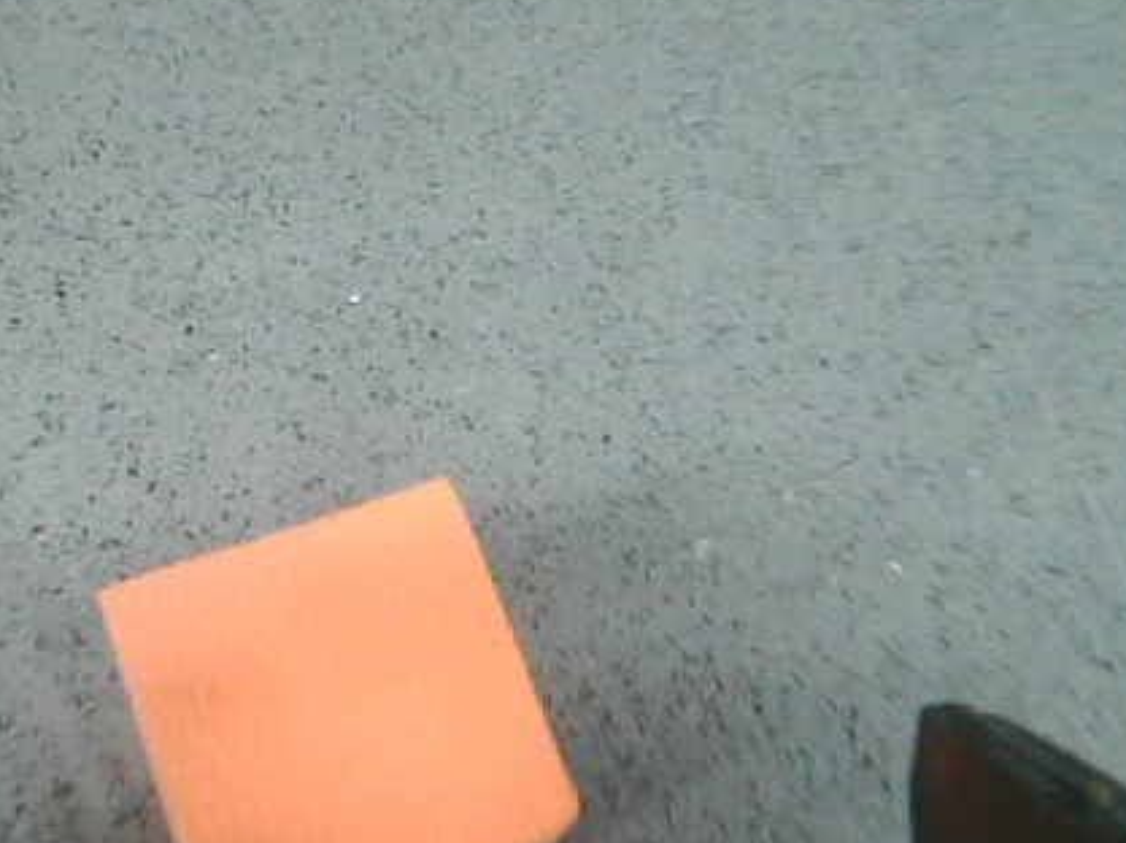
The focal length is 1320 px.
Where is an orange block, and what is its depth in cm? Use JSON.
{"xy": [357, 765], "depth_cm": 19.6}
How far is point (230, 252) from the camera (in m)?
0.303
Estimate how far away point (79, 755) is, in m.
0.252
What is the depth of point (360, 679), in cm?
20.1
